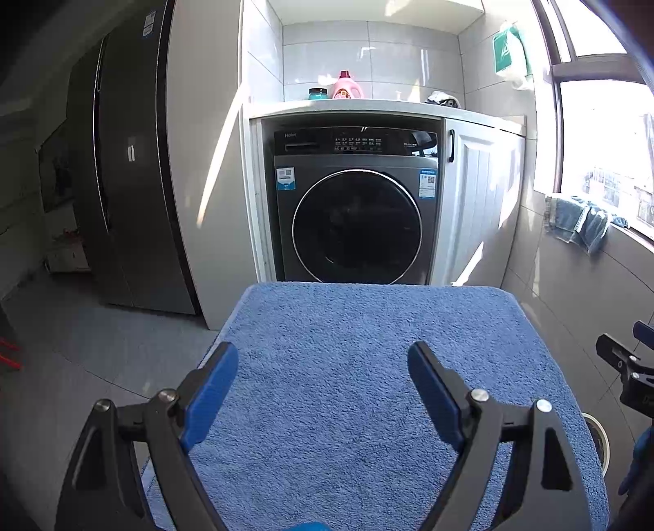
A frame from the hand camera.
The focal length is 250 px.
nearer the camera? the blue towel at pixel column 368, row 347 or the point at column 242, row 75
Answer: The blue towel at pixel column 368, row 347 is nearer.
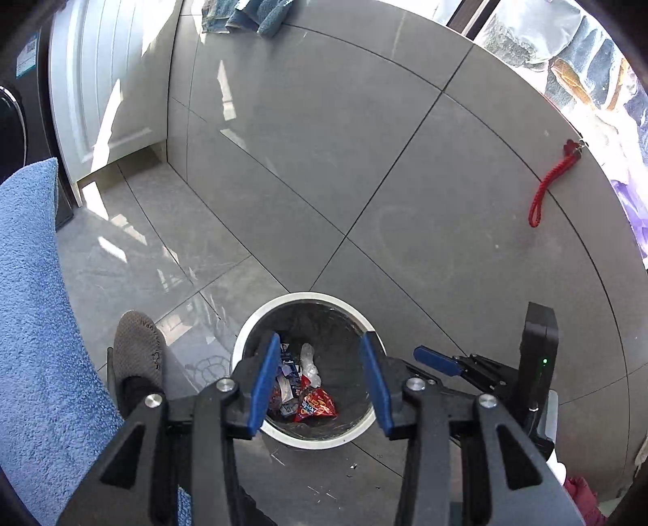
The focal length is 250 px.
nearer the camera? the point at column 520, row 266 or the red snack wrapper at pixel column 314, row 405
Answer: The point at column 520, row 266 is nearer.
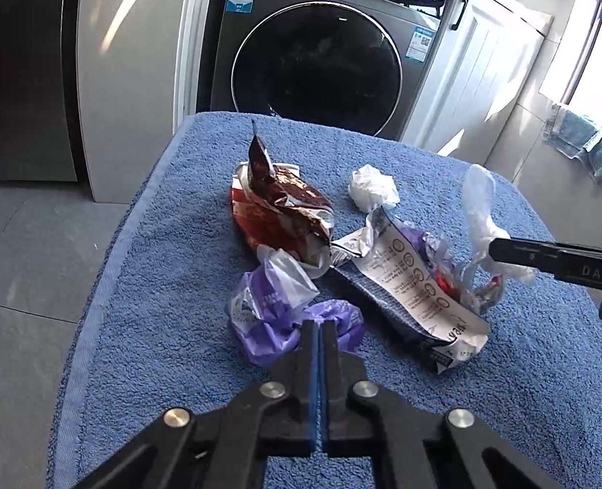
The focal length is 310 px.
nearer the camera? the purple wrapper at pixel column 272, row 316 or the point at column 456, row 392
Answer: The purple wrapper at pixel column 272, row 316 is nearer.
